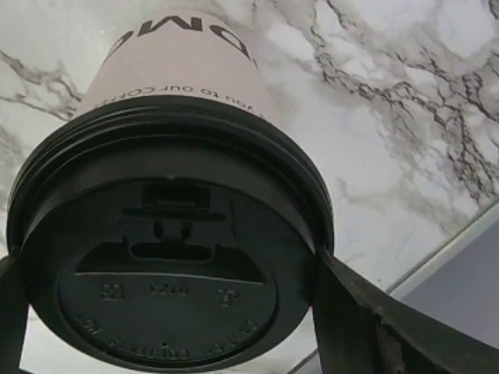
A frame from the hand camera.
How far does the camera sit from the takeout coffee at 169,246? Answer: 132 mm
